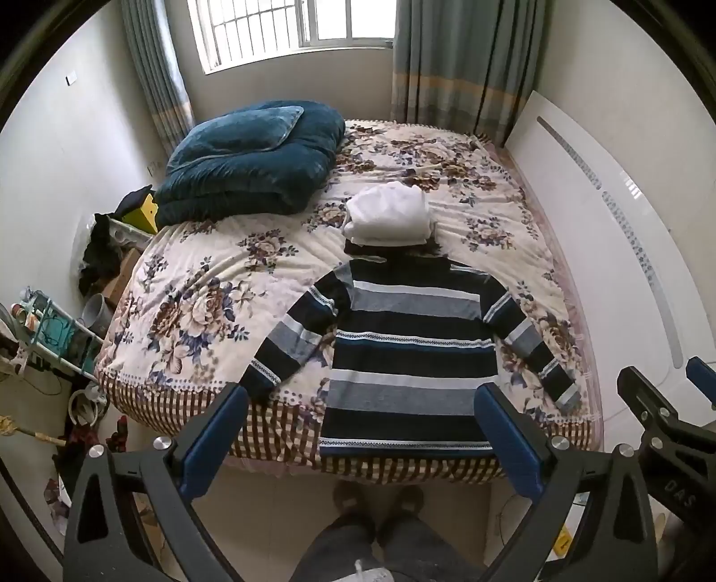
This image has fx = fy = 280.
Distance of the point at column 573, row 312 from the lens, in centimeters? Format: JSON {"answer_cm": 80.1}
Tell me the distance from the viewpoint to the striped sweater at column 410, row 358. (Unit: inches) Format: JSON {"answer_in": 27.3}
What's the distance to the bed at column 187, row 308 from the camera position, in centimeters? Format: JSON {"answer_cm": 77.0}
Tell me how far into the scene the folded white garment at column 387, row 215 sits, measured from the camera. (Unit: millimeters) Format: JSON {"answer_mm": 792}
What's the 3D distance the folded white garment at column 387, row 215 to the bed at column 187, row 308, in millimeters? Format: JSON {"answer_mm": 711}
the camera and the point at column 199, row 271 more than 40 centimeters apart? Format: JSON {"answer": true}
